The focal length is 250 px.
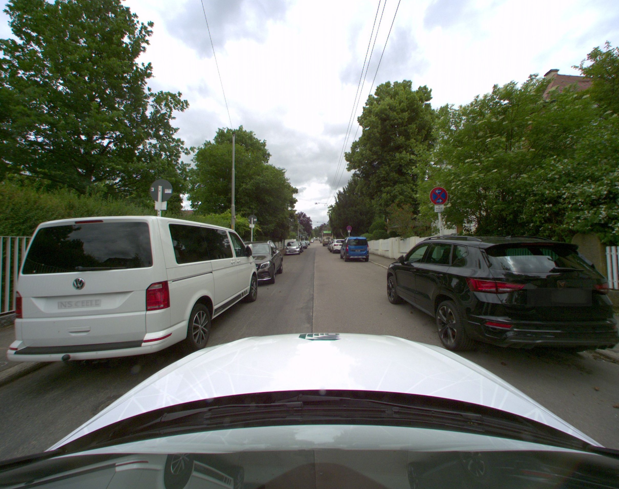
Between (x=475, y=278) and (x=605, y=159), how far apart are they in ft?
17.2

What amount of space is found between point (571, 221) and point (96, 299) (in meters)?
8.56

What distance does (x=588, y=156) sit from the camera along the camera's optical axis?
18.1ft

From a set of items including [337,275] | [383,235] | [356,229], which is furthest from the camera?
[356,229]

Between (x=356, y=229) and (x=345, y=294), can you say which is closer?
(x=345, y=294)

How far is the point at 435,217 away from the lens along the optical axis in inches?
415

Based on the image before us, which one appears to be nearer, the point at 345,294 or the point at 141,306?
the point at 141,306

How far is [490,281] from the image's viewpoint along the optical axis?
9.71ft

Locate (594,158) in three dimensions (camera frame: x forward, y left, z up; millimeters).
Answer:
(5017, -5970, 1787)

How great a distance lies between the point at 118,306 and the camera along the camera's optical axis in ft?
9.43

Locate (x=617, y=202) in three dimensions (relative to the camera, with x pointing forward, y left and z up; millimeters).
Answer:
(4680, -6014, 818)

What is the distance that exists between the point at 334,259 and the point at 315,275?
8.51m

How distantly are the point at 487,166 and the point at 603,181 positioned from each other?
8.83 ft

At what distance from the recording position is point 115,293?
294cm

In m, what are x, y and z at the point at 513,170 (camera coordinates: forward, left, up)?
(7.12, -6.01, 2.16)

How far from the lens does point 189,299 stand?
3.42 m

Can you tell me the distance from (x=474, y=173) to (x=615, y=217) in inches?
123

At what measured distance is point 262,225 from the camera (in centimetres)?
2366

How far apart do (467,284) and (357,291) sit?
4437 mm

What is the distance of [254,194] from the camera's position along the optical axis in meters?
21.7

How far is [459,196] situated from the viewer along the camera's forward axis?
8751 mm

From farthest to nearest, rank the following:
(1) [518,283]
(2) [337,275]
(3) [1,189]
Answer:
1. (2) [337,275]
2. (3) [1,189]
3. (1) [518,283]

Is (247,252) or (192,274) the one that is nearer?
(192,274)
